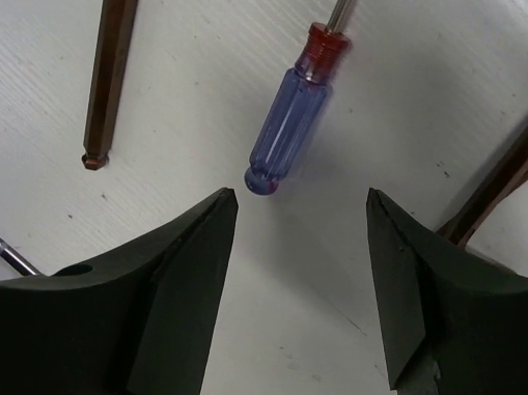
Input: Sliding the hex key seen at <115, 33> away from the blue screwdriver seen at <288, 124>? Push it right or left, as the camera sees it?
Output: left
Input: To help someone find the blue screwdriver seen at <288, 124>, should I tell them to look right of the hex key seen at <115, 33> in the image?
Output: yes
